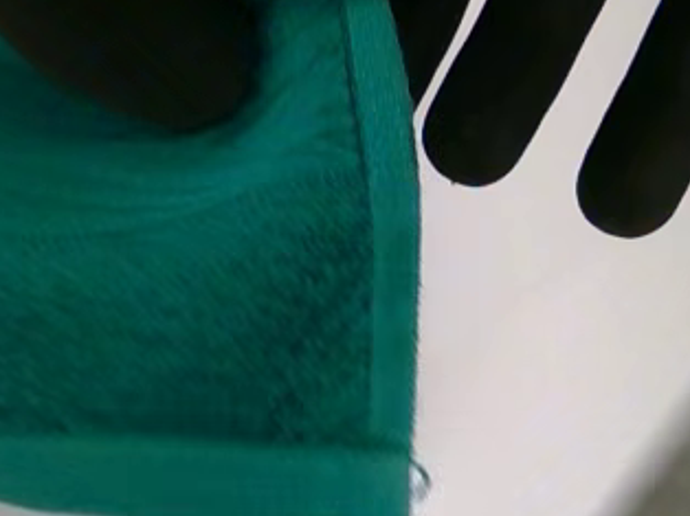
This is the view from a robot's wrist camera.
Query: Quick one: how much further out is the spot at pixel (550, 297) than the spot at pixel (420, 409)? (in centimetres) Roughly is fine.
Result: ~6 cm
Query: Depth reading at the spot at pixel (664, 429)? (in centimetres) Roughly is fine.
Result: ~47 cm
Query: What's nearer the camera in this picture, the spot at pixel (423, 323) or the spot at pixel (620, 53)?
Result: the spot at pixel (423, 323)
Query: Depth estimate for the spot at pixel (603, 372), please. (in centimetres) Roughly is fine.
Result: ~42 cm
Query: Less than 80 cm from the camera: is that where the spot at pixel (517, 222) is?
Result: yes
